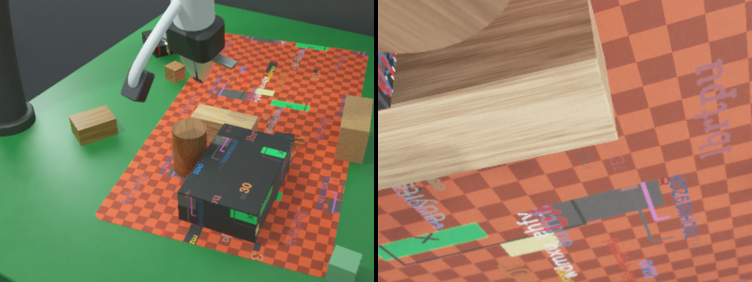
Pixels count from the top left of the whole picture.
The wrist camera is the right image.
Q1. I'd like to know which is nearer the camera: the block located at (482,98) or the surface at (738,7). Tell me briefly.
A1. The block located at (482,98), I think.

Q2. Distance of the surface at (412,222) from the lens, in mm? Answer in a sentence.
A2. It's about 328 millimeters away.

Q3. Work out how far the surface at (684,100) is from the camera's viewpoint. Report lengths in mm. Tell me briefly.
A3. Maybe 264 millimeters.

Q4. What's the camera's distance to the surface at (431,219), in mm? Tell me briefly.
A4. 327 millimeters or so.

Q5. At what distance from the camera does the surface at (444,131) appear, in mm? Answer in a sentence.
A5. The surface at (444,131) sits about 200 millimeters away.

